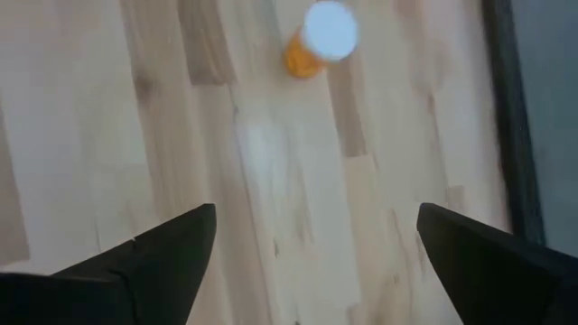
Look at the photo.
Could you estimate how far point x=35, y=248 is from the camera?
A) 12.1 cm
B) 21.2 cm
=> B
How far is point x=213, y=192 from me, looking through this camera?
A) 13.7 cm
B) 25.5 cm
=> B
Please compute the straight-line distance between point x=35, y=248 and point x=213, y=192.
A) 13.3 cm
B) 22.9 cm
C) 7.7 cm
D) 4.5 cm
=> A
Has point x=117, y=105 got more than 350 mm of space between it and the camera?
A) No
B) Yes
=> A
